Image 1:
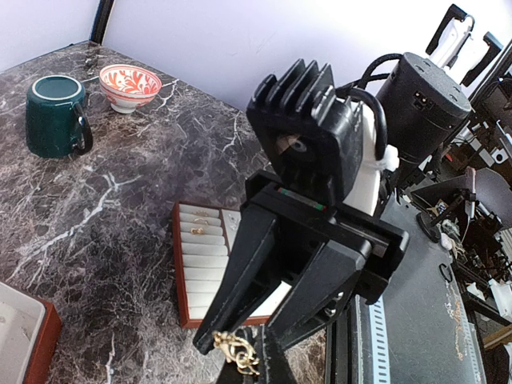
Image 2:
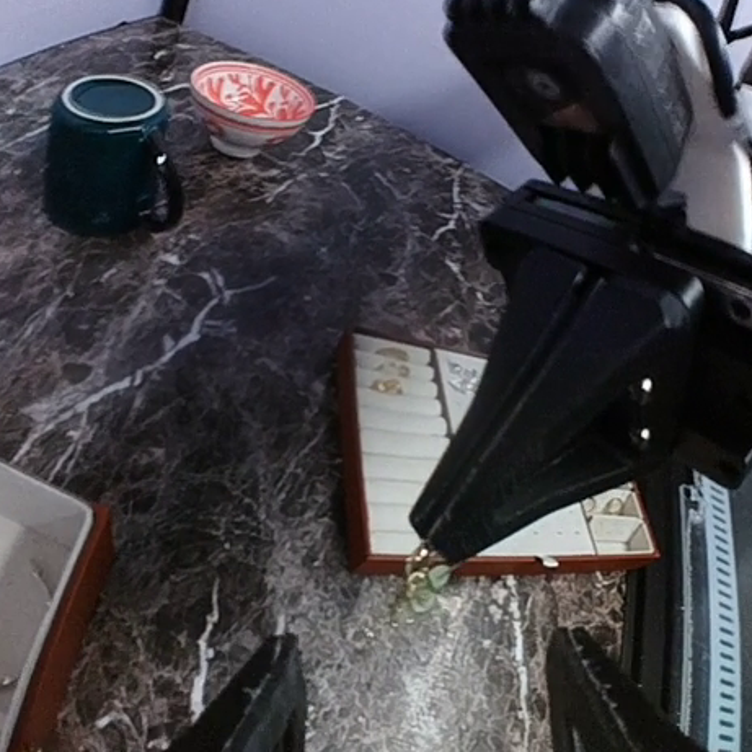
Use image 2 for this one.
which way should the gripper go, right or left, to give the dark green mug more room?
right
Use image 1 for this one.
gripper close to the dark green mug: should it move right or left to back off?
right
